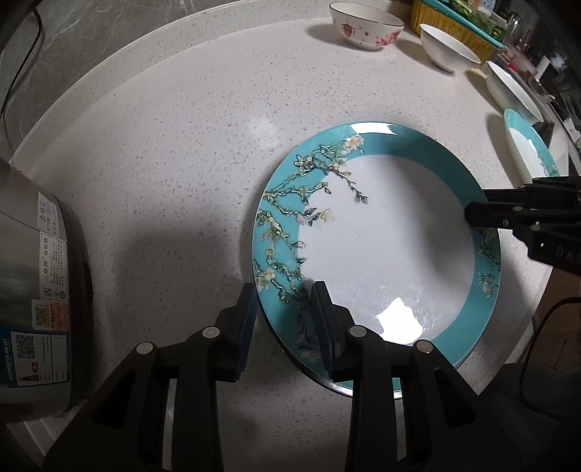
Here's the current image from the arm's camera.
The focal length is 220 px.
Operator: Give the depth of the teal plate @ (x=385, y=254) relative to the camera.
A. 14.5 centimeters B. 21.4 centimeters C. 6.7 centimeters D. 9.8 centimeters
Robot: A. 14.5 centimeters
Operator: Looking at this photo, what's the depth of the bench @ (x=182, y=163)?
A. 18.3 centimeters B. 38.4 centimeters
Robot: A. 18.3 centimeters
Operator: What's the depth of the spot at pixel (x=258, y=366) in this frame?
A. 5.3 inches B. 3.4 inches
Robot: A. 5.3 inches
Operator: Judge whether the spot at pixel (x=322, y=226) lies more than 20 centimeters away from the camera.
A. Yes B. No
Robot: B. No
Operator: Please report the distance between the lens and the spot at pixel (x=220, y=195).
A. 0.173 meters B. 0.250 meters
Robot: A. 0.173 meters
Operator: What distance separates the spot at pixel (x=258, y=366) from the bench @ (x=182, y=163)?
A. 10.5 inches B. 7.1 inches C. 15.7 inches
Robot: B. 7.1 inches
